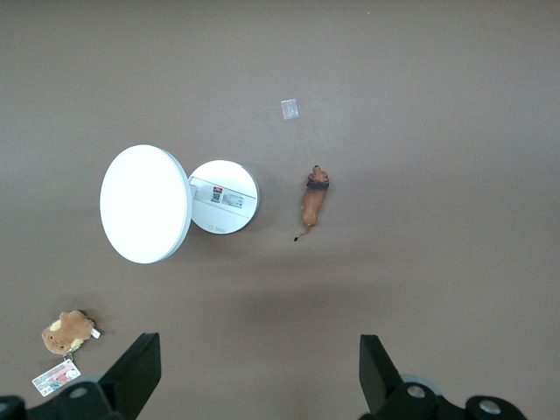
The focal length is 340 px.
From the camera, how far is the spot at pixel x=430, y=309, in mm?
578 mm.
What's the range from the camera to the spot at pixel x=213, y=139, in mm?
558 mm.
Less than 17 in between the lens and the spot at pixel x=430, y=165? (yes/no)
No.
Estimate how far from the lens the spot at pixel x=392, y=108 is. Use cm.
54 cm.
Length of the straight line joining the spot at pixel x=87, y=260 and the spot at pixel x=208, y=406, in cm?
34 cm.
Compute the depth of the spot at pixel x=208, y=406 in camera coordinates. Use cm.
61 cm.
